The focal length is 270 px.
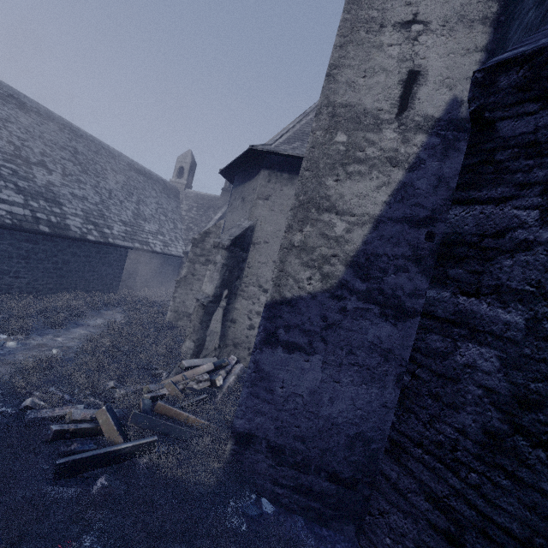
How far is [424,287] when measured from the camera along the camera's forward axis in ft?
13.7

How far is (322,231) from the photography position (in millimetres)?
4562

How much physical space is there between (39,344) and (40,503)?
5720 mm

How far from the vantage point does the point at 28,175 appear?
37.1ft

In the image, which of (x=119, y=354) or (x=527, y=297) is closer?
(x=527, y=297)

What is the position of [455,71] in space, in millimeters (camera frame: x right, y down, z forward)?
(2817, -3150, 4262)

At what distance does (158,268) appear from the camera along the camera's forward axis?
1780 centimetres

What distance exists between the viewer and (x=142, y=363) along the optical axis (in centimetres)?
749

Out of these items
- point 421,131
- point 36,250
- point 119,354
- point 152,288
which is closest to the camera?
point 421,131

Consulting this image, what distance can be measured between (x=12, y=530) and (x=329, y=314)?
4584mm

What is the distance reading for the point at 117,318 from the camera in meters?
11.5

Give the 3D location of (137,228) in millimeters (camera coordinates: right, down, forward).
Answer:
(-8185, -2746, 16422)

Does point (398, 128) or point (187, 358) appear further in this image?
point (187, 358)

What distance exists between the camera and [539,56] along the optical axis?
1.19 metres

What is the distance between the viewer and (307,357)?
14.8ft

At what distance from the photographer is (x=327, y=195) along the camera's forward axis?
4578 mm

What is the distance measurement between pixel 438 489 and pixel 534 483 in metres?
0.35

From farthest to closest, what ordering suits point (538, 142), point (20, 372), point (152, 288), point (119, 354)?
point (152, 288)
point (119, 354)
point (20, 372)
point (538, 142)

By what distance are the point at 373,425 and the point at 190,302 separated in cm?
924

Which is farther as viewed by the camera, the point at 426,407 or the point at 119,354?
the point at 119,354

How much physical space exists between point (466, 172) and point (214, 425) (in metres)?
6.01

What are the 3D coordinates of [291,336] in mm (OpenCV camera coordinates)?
(293, 1052, 4578)

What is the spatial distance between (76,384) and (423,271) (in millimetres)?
6825
